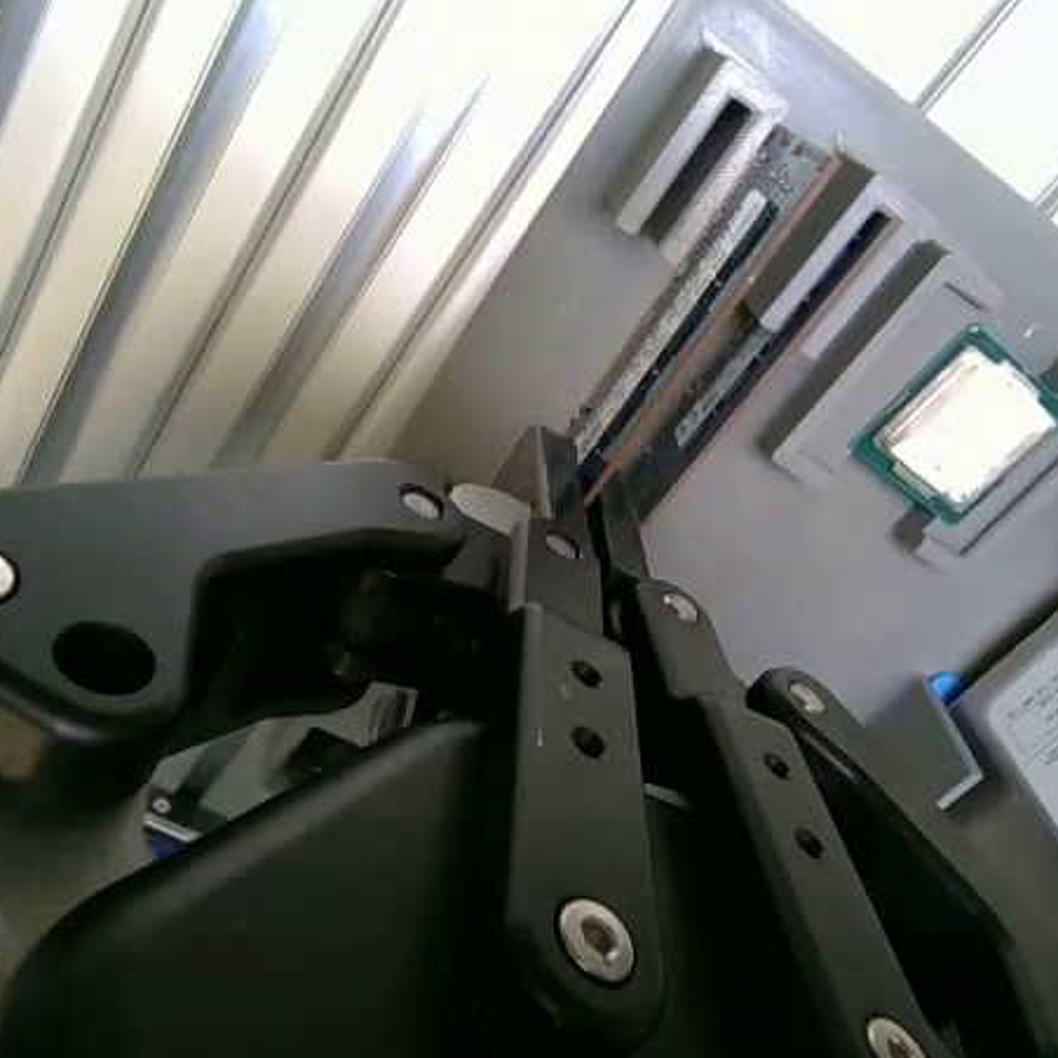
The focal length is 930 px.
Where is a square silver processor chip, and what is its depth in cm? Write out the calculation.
Pixel: (974, 421)
Edge pixels: (915, 478), (1022, 376)
Span in the image = sqrt((1022 - 915)**2 + (478 - 376)**2) = 148 px
Physical span ~ 3.2 cm
Depth = focal length * physical span / span in the image = 930 * 3.2 / 148 = 20.1 cm
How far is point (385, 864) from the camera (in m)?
0.069
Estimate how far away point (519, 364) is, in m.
0.215
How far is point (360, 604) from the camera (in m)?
0.104
